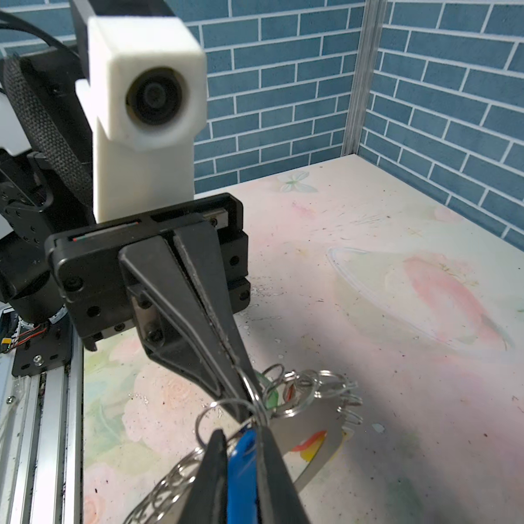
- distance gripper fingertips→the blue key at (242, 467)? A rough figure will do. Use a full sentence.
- The blue key at (242, 467) lies roughly 2 centimetres from the fingertips.
